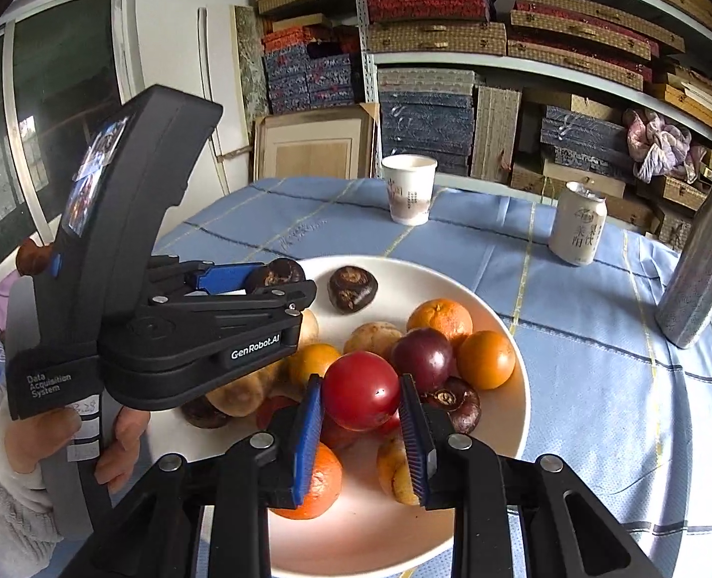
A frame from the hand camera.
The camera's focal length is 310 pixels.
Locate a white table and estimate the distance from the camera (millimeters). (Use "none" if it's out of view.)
none
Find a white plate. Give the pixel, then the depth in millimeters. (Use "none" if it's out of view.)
(370, 530), 123 millimetres
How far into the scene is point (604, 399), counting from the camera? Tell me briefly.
Looks like 171 millimetres.
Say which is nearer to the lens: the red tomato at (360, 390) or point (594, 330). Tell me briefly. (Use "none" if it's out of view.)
The red tomato at (360, 390), it seems.
